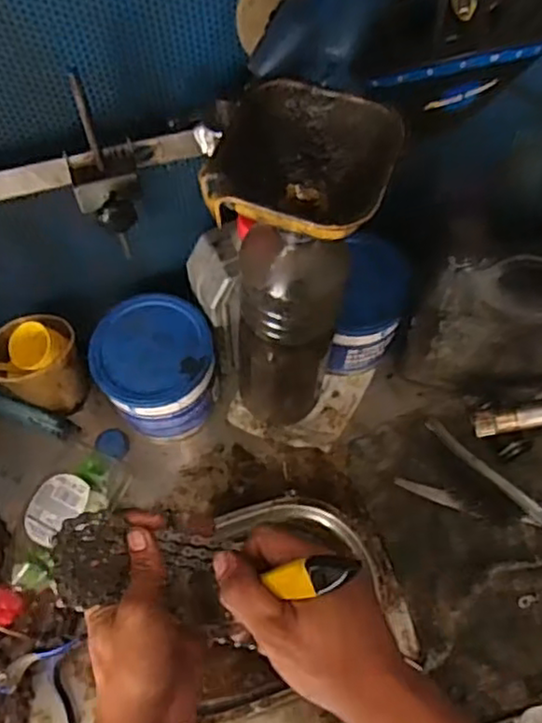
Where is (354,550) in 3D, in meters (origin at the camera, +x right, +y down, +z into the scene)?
(0.072, 0.162, 0.569)

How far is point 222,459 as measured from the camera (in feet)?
2.050

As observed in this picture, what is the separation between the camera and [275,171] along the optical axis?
0.415 m

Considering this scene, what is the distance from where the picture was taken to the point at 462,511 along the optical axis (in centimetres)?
59.3

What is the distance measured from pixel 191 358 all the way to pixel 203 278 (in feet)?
0.220

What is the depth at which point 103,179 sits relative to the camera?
452 mm

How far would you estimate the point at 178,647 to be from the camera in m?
0.418

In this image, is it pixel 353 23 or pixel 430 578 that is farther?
pixel 430 578

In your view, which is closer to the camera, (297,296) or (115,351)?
(297,296)

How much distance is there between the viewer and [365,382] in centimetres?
66.5

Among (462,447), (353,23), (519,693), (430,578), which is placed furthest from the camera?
(462,447)

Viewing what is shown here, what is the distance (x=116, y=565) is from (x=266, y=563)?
11.1 centimetres

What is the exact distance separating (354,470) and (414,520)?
2.78 inches

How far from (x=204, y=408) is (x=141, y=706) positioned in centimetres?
28.2

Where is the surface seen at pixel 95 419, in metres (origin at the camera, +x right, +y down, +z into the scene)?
(-0.169, 0.056, 0.654)

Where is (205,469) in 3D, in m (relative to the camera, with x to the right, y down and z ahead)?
(-0.060, 0.100, 0.622)

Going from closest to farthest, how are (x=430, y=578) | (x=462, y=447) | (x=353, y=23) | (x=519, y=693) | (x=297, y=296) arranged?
(x=353, y=23) < (x=297, y=296) < (x=519, y=693) < (x=430, y=578) < (x=462, y=447)

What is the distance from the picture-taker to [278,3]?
41.6 cm

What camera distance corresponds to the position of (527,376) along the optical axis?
0.618 m

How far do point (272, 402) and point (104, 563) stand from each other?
0.227m

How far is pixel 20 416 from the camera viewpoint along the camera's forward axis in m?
0.635

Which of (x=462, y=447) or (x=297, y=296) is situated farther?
(x=462, y=447)

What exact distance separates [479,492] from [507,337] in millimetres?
142
